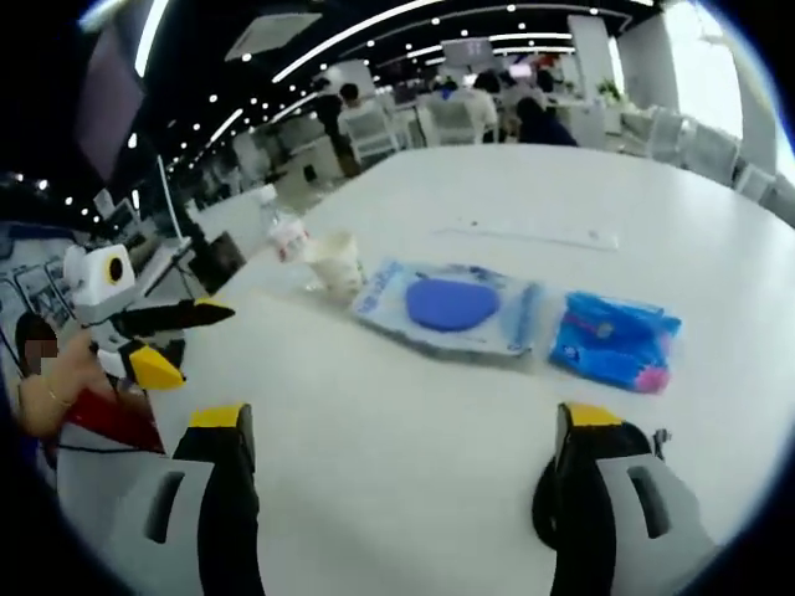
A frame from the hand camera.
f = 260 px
For the cup located at (x=338, y=245), the stationary target, which direction must the blue pack located at (x=614, y=342) be moved horizontally in the image?
Answer:
left
To drag the blue pack located at (x=614, y=342) across to the cup located at (x=338, y=245), does it go up or down in the image?
Answer:
up
Would carrying the cup located at (x=338, y=245) to the blue pack located at (x=614, y=342) move it farther from the camera or closer to the camera?
Answer:
closer
